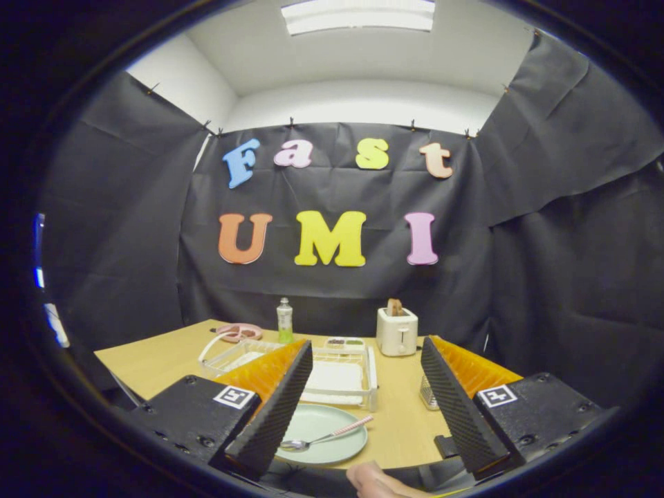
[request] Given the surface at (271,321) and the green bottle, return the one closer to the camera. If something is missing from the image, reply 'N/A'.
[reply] the green bottle
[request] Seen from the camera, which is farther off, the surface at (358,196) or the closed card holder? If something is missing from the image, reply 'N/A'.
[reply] N/A
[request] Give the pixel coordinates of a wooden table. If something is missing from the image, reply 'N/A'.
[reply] (397,415)
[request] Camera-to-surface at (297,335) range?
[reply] ~36.8 in
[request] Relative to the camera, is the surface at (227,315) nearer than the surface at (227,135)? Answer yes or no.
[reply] yes
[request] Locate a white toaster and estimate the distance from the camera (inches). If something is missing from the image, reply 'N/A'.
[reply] (397,330), 26.6 in
